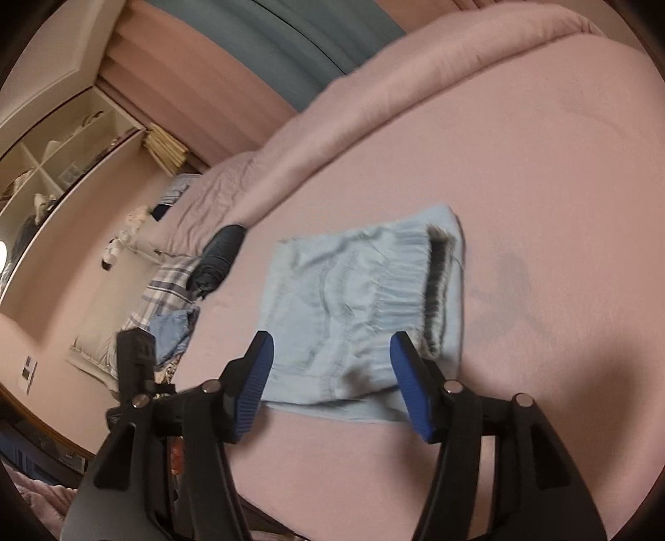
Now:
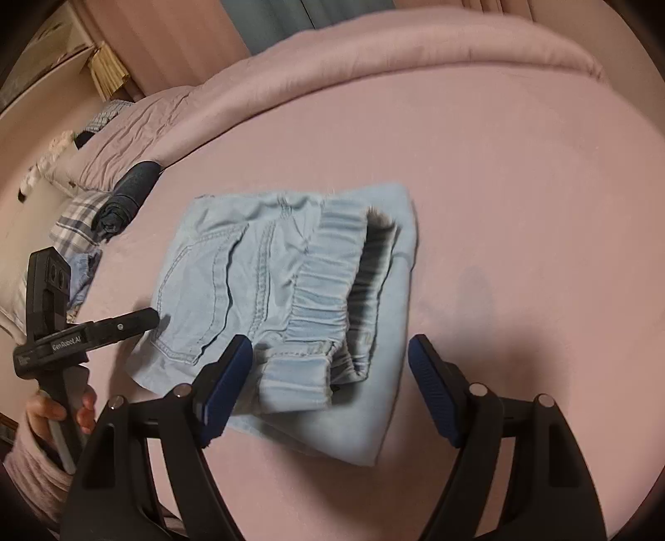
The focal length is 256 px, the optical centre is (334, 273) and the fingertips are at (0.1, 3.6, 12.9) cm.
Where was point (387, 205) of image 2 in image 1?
[437, 221]
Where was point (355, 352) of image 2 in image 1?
[430, 337]
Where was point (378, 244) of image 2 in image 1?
[439, 253]
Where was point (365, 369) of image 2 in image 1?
[437, 350]
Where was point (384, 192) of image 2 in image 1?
[432, 212]
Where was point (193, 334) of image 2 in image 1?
[300, 348]
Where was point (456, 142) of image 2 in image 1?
[488, 148]
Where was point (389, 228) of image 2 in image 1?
[446, 239]
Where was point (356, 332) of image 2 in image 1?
[429, 322]
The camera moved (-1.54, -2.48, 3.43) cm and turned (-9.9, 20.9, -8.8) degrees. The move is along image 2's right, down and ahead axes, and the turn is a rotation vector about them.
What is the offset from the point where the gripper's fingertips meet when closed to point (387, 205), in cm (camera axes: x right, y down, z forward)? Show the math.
In image 1: (437, 221)
Lens distortion: too large to triangulate
Depth: about 17.2 cm
Right of the camera: about 3.7 cm
Down from the camera: about -4.8 cm
From the fingertips = (right, down, depth) - fingertips = (3.7, -4.8, 17.2) - (0.1, 3.6, 12.9) = (3.6, -8.4, 4.3) cm
Is that point where the fingertips would close? no
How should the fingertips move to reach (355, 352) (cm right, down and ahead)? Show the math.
In image 1: (430, 337)
Lens distortion: small
Corrected for the turn = (430, 337) rotated by (9.9, -20.9, 8.8) degrees = (325, 295)
Parallax in y = 295 - 352 = -57 px
Pixels from centre = 295 - 273 = 22 px
Depth = (focal length * move down - pixels from centre * move ahead) / parallax = (256 * (-2.48) - 22 * 3.43) / (-57) = (-634.88 - 75.46) / (-57) = -710.34 / (-57) = 12.5 cm
Right of the camera: about 1.1 cm
Down from the camera: about 4.0 cm
From the fingertips = (right, down, depth) - fingertips = (1.1, 4.0, 12.5) - (0.1, 3.6, 12.9) = (1.0, 0.4, -0.4) cm
Is that point where the fingertips would close? yes
